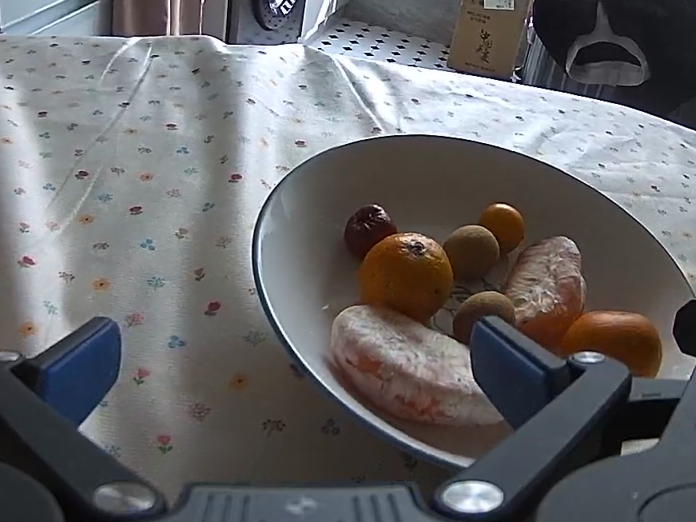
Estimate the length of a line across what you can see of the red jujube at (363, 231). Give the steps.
Physical size ≈ 2.4 cm
Endpoints: (345, 246), (387, 213)
Apparent size = √((387 − 345)² + (246 − 213)²) = 53 px
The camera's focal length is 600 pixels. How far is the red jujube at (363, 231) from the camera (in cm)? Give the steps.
Distance = focal length × physical size ÷ apparent size = 600 × 2.4 ÷ 53 = 27.2 cm
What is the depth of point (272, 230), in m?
0.243
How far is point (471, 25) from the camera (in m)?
2.324
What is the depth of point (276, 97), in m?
0.414
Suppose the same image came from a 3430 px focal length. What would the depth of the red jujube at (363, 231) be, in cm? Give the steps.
Distance = focal length × physical size ÷ apparent size = 3430 × 2.4 ÷ 53 = 155.3 cm
